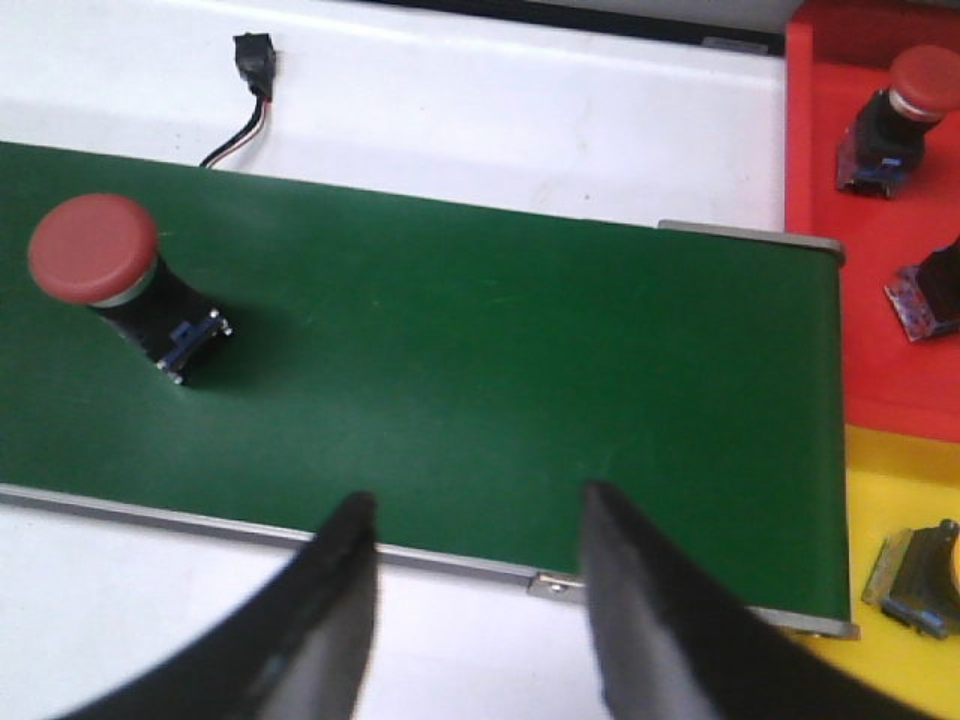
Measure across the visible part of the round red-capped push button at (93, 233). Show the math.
Physical size ≈ 3.4 cm
Endpoints: (93, 194), (93, 303)
Size in the image = 303 − 194 = 109 px
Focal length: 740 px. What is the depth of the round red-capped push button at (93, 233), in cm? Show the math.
Distance = focal length × physical size ÷ size in the image = 740 × 3.4 ÷ 109 = 23.1 cm
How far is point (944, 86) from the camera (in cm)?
33.3
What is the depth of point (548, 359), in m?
0.294
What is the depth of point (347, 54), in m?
0.442
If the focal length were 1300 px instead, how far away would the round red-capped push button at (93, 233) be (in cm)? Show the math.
Distance = focal length × physical size ÷ size in the image = 1300 × 3.4 ÷ 109 = 40.6 cm
